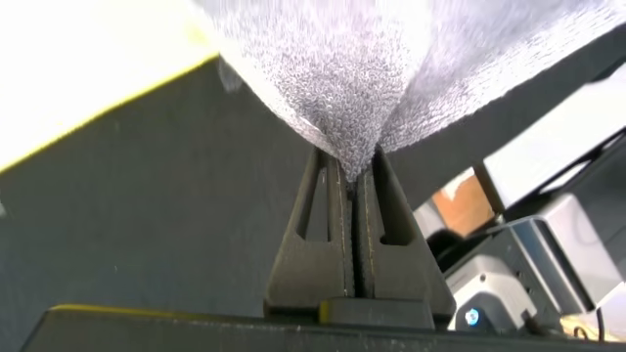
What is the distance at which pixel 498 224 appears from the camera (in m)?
0.396

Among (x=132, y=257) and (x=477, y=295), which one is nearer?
(x=132, y=257)

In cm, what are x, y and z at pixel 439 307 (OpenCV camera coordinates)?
(3.3, 3.3, 7.7)

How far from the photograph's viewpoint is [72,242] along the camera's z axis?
0.246 metres

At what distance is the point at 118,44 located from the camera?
0.236 meters

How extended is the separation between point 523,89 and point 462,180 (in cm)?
12.2

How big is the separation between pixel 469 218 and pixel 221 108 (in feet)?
1.107

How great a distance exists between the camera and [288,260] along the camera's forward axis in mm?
83

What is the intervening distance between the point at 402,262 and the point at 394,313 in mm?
14

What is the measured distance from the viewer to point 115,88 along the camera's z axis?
23.8cm

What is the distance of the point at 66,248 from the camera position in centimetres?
24.5

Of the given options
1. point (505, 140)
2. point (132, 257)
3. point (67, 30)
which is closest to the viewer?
point (67, 30)

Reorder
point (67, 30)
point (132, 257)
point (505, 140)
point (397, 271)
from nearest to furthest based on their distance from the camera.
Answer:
1. point (397, 271)
2. point (67, 30)
3. point (132, 257)
4. point (505, 140)

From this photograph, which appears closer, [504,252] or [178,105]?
[178,105]

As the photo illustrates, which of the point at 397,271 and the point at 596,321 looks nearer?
the point at 397,271

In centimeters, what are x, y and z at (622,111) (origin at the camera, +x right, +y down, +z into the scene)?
(43.2, -8.6, 42.8)

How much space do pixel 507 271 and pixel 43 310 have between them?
0.467m

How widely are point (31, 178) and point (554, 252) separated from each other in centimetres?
53.1

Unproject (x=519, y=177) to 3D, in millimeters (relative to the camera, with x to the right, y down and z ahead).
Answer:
(275, 4, 405)

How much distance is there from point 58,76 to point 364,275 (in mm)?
262

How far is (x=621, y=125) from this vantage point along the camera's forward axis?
429 millimetres

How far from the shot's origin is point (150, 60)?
24.3 centimetres

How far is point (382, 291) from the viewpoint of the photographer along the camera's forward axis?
0.077 metres
